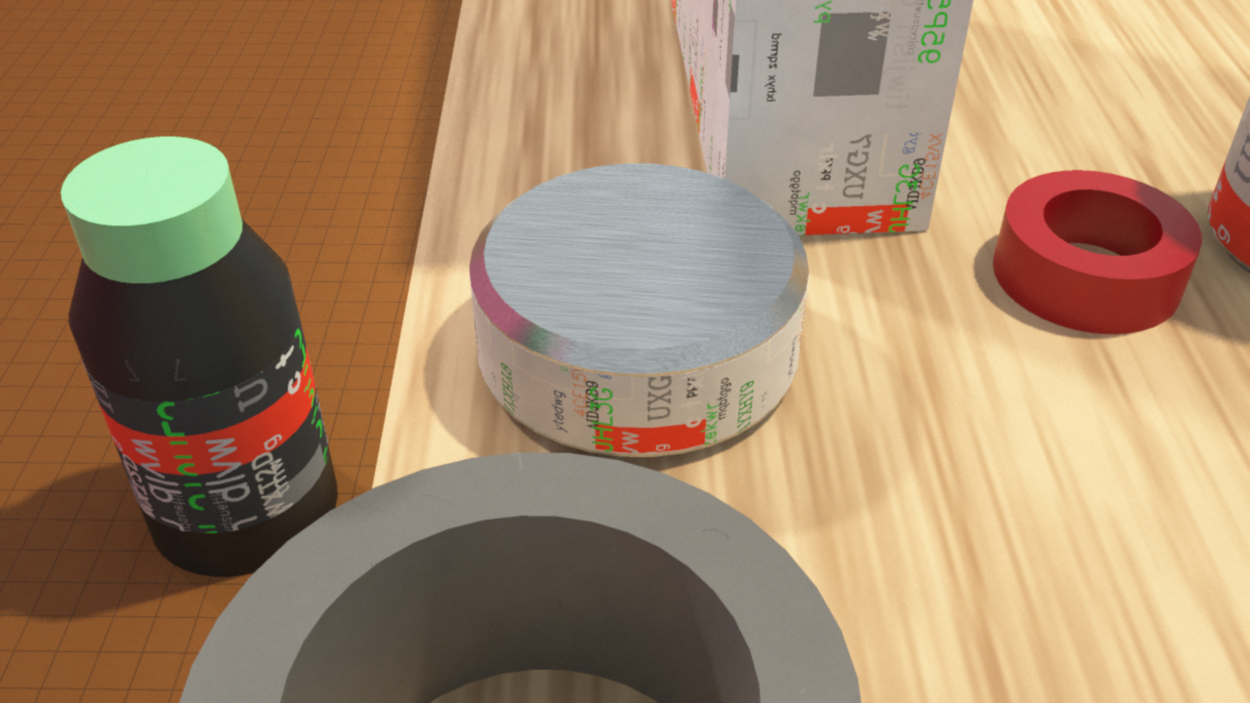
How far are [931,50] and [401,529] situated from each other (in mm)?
199

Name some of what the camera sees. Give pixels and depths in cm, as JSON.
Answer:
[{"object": "can", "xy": [639, 309], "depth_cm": 28.8}]

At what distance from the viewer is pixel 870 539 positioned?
0.281m

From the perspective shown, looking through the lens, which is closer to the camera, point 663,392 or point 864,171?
point 663,392

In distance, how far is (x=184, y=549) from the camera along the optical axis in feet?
0.883

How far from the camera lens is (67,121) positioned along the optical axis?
1.380 ft

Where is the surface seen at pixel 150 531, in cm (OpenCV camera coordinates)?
(-10.6, 4.0, 27.5)

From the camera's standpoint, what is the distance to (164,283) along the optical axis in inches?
9.00

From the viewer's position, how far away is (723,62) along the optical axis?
1.136 ft

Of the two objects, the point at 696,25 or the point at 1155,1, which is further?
the point at 1155,1

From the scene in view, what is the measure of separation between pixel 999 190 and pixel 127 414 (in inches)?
10.54

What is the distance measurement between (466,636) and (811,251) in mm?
172

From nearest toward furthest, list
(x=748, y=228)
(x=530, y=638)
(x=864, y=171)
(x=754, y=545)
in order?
1. (x=754, y=545)
2. (x=530, y=638)
3. (x=748, y=228)
4. (x=864, y=171)

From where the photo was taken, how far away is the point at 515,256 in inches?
11.97

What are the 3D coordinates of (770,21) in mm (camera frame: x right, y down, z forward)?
(38, -86, 322)

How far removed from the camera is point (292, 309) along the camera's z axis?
25.2cm

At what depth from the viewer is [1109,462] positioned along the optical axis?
299 millimetres

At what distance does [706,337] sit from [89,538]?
0.149 meters
